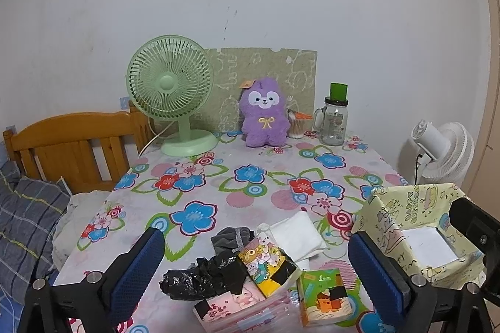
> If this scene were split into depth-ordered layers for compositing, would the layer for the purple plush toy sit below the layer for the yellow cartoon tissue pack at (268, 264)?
yes
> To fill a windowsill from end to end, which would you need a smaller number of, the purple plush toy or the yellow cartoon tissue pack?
the purple plush toy
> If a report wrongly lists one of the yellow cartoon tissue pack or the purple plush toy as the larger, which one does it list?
the yellow cartoon tissue pack
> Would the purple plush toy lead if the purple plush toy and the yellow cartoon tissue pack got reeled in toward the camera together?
no
